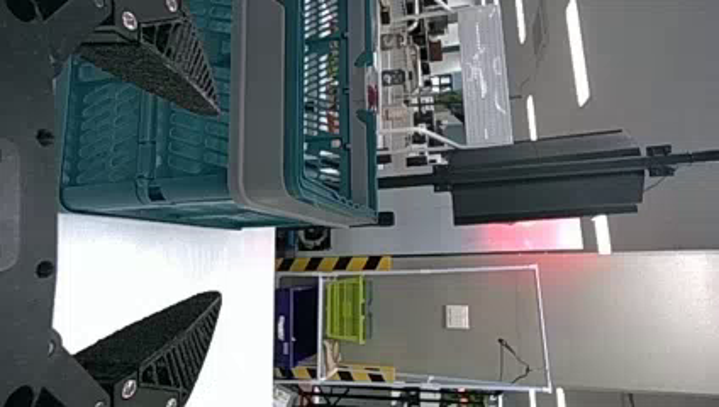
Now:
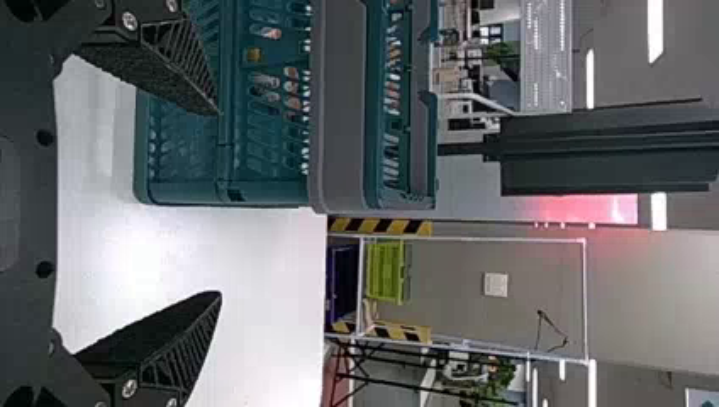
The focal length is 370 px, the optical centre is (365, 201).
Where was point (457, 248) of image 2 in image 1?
[417, 282]
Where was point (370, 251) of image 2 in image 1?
[330, 290]
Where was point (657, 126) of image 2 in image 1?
[587, 154]
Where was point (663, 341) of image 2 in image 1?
[618, 362]
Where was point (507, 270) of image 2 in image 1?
[467, 301]
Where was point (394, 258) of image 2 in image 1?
[354, 295]
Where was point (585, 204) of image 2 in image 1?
[534, 231]
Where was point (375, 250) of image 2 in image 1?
[335, 288]
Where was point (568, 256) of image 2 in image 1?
[524, 283]
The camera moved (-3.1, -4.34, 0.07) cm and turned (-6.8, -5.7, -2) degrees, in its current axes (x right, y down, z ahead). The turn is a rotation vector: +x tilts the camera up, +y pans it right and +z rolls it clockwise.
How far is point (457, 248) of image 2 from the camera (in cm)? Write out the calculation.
In image 1: (417, 282)
Lens distortion: small
Without the rotation = (417, 282) rotated by (6.8, 5.7, 2) degrees = (452, 240)
Parallax in y = 240 - 248 = -8 px, too small to triangulate
Depth by eye: about 218.6 cm
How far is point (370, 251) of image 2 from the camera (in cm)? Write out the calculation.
In image 1: (330, 290)
Lens distortion: small
Without the rotation = (330, 290) rotated by (6.8, 5.7, 2) degrees = (365, 244)
Parallax in y = 244 - 251 = -7 px, too small to triangulate
Depth by eye: about 199.2 cm
